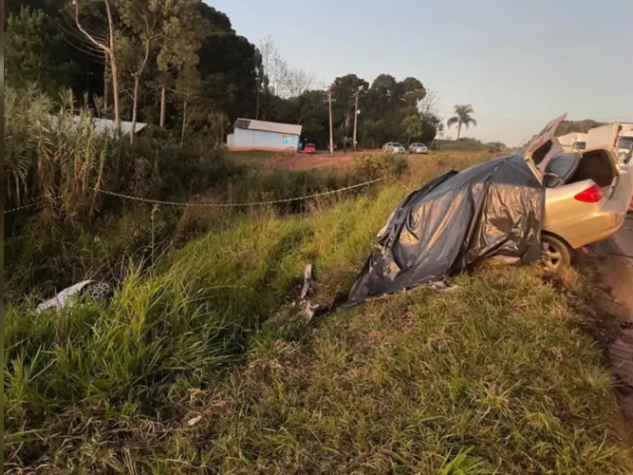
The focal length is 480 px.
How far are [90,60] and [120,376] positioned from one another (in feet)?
20.1

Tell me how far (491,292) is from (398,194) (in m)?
3.52

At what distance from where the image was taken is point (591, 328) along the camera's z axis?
304 centimetres

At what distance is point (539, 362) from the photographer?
2.50m

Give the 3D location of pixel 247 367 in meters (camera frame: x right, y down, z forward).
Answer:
(-0.38, 0.71, 2.62)

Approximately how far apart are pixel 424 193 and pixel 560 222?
1.22 meters

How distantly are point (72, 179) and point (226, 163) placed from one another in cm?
284

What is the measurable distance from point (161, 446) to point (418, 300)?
7.00ft

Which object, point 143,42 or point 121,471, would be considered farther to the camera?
point 143,42

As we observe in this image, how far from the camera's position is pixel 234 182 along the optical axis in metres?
7.94

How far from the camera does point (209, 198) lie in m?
7.16

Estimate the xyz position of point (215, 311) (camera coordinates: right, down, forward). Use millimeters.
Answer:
(-651, 476, 3102)

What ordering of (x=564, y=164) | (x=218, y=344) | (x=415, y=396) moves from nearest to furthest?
(x=415, y=396) < (x=218, y=344) < (x=564, y=164)

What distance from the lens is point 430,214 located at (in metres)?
4.26

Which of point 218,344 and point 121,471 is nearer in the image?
point 121,471

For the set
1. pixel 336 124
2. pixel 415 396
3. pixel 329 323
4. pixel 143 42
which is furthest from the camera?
pixel 336 124

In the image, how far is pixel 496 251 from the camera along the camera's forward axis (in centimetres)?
400

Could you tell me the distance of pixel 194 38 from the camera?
6.93m

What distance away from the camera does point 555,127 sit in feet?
12.5

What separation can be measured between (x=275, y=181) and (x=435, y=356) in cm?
593

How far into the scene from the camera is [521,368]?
2.44m

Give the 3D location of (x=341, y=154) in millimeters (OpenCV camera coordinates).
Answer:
(456, -1531, 8809)

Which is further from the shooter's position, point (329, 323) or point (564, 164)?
point (564, 164)
